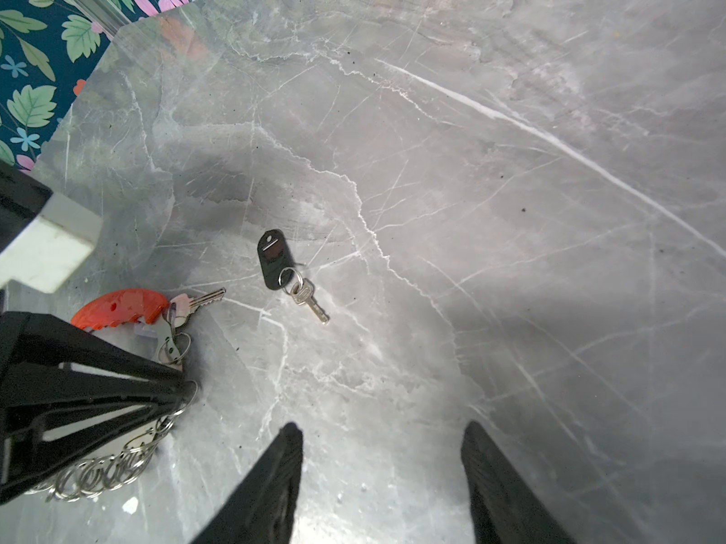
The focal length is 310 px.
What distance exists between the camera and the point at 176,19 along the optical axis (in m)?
0.458

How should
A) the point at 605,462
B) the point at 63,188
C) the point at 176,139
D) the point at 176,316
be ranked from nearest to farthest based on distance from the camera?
the point at 605,462 → the point at 176,316 → the point at 176,139 → the point at 63,188

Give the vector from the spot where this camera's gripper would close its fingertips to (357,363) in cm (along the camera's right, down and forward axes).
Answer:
(-0.7, 0.0, 7.7)

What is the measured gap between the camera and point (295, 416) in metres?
0.178

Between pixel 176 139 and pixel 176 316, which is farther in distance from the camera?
pixel 176 139

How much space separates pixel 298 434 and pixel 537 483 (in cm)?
10.2

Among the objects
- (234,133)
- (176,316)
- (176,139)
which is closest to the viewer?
(176,316)

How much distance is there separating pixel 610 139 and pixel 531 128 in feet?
0.131

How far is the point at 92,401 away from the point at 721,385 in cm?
27.9

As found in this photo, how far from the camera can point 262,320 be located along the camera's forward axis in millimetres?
211

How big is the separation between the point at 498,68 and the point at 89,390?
0.294 metres

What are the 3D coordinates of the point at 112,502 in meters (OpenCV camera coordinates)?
(-0.164, 0.141, 0.214)

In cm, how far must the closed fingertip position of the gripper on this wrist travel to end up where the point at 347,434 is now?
7.5

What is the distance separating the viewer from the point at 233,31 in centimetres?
37.0

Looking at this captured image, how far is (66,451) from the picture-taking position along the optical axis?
16.9 centimetres

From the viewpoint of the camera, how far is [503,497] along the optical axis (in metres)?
0.065

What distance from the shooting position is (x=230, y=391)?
20.3 centimetres

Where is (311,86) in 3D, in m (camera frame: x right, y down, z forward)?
(-0.045, -0.157, 0.272)

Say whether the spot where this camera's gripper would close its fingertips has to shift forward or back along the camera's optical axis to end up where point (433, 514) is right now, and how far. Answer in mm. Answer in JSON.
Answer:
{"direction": "forward", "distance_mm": 41}

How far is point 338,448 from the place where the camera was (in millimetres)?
163

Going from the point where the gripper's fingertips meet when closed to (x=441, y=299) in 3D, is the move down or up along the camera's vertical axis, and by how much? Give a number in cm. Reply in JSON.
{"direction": "up", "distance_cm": 3.4}

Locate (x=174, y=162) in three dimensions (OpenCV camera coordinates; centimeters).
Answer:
(-19.5, -10.8, 32.4)

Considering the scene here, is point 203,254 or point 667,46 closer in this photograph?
point 667,46

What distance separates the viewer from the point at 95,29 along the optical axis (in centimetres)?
57.7

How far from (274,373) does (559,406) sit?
153mm

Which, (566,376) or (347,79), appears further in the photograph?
(347,79)

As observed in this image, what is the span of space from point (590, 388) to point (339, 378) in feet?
0.393
